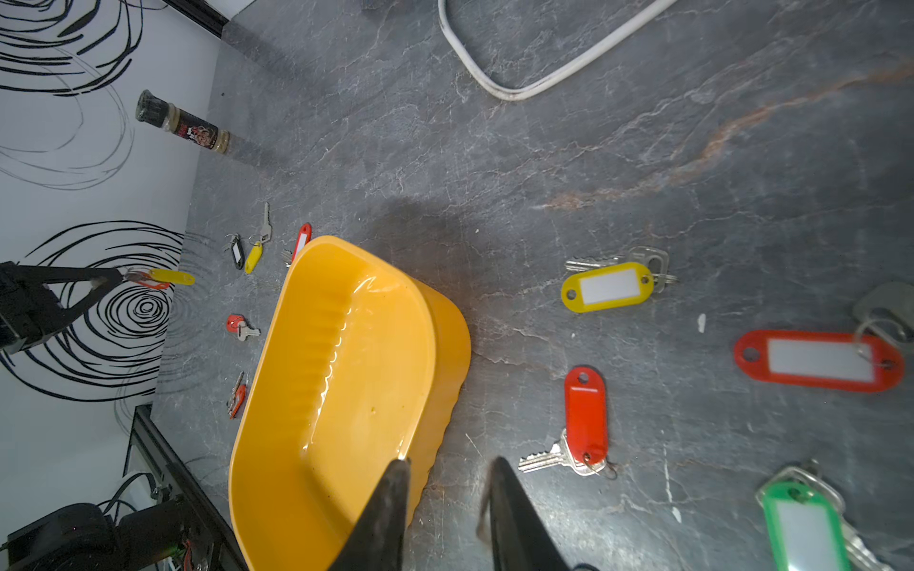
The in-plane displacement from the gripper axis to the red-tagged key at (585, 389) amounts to 7.9 cm right and 4.7 cm down.
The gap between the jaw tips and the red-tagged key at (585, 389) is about 12.1 cm.
